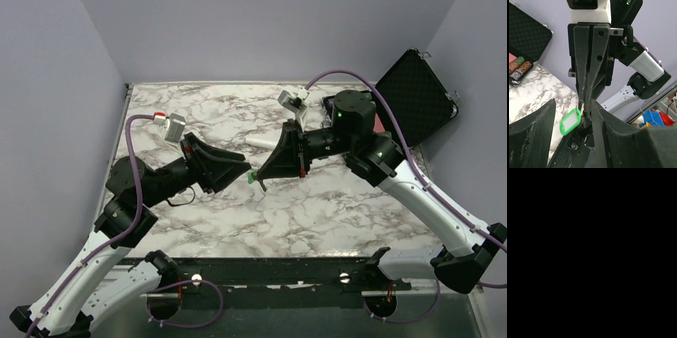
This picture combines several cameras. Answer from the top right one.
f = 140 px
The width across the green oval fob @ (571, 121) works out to 2 cm.
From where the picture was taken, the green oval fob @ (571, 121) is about 17 cm away.
